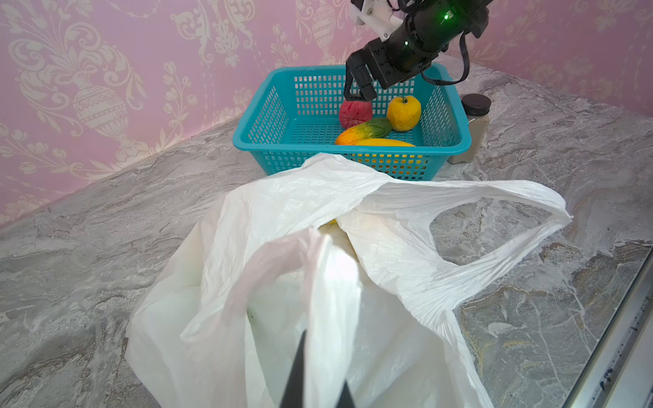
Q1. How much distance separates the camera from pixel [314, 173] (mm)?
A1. About 251 millimeters from the camera.

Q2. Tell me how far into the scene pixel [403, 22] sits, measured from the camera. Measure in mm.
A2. About 344 millimeters.

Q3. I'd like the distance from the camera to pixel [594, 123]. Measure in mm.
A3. Looks like 523 millimeters.

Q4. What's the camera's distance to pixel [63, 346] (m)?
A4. The depth is 0.336 meters.

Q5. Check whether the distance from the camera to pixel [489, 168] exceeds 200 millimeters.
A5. Yes

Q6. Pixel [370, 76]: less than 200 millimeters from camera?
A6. No

